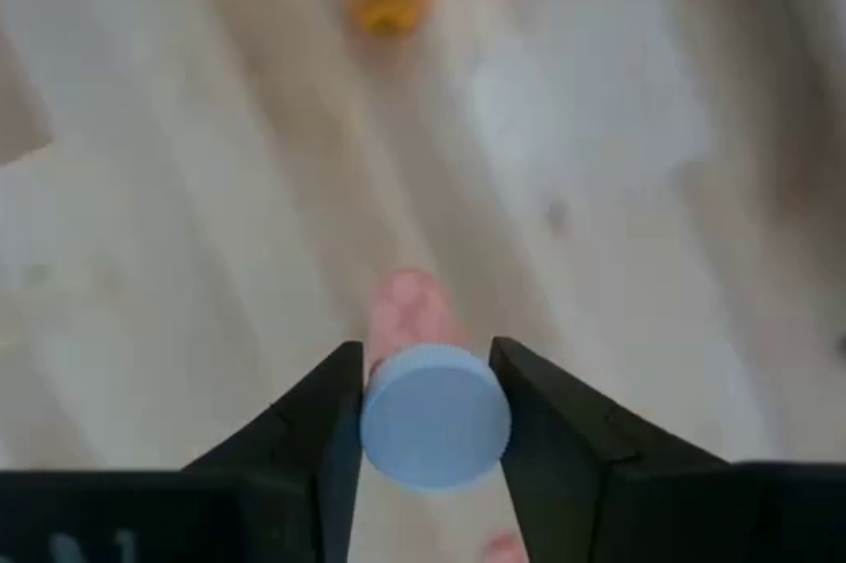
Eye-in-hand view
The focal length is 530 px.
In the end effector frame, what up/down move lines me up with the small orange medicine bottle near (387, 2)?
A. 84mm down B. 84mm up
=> B
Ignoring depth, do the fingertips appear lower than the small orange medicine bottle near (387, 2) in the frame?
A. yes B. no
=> A
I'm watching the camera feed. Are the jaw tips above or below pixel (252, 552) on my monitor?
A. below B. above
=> B
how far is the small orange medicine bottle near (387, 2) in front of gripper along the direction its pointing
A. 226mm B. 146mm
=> B
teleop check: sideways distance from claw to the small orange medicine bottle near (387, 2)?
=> 6mm to the left
